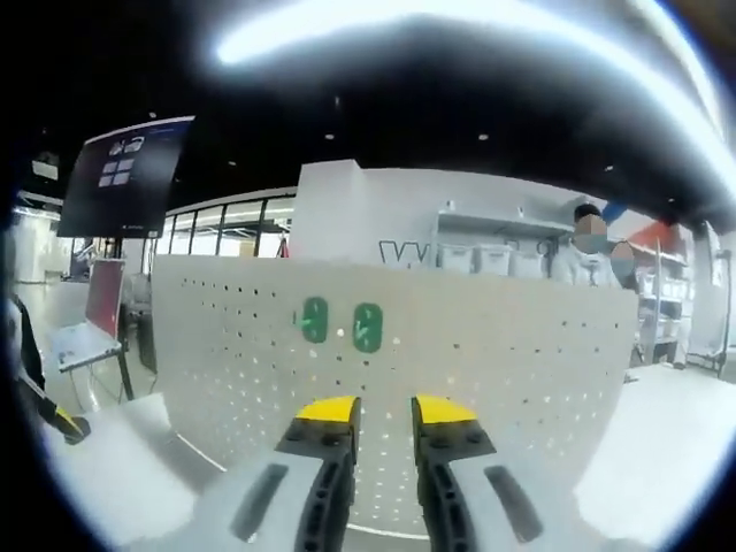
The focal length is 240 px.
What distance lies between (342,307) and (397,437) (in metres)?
0.140

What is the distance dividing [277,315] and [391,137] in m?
2.581

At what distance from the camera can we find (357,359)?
0.212 meters

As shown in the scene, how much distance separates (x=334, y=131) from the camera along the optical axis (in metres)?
2.206

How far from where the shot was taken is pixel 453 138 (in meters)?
2.137

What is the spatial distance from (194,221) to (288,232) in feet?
9.102

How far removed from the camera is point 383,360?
20.8 cm

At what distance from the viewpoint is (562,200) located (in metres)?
2.317

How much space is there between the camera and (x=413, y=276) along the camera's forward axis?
204mm

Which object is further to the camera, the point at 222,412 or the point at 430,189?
the point at 430,189

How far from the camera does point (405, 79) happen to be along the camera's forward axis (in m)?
1.472

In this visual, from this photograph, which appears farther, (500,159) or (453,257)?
(500,159)

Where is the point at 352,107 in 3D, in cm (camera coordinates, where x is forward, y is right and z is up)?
(184.9, -29.2, 165.2)

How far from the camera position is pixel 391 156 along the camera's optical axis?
8.591 ft

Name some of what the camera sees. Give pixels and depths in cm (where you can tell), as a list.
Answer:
- dark wall screen (124, 175)
- white perforated mounting plate (495, 357): 18.9 cm

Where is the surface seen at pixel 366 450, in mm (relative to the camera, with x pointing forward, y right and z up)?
(209, -18, -175)

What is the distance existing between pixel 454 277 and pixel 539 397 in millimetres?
146

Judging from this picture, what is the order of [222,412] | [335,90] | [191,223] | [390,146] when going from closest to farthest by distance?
[222,412], [335,90], [390,146], [191,223]
